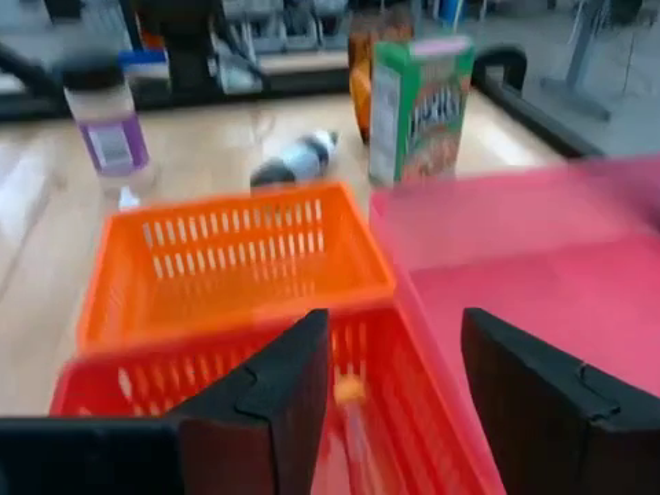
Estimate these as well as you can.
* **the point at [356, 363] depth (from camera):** 9.0 inches
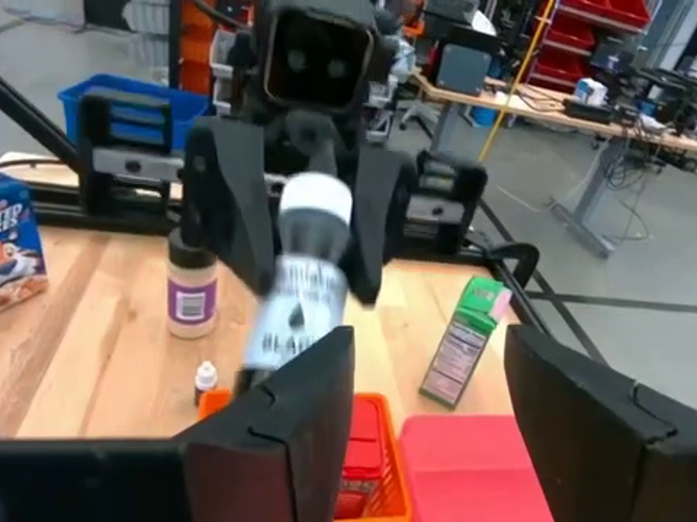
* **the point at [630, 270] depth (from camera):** 105.1 inches
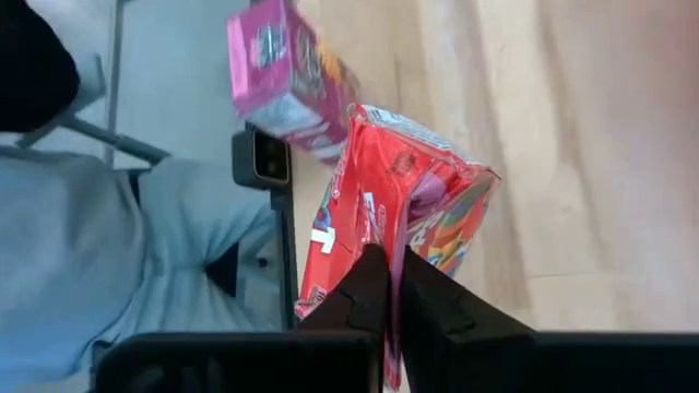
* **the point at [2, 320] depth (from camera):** 18.5 inches
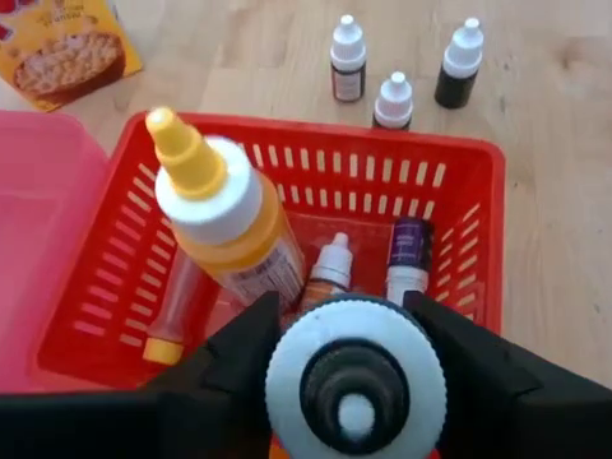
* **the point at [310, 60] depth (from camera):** 9.9 inches
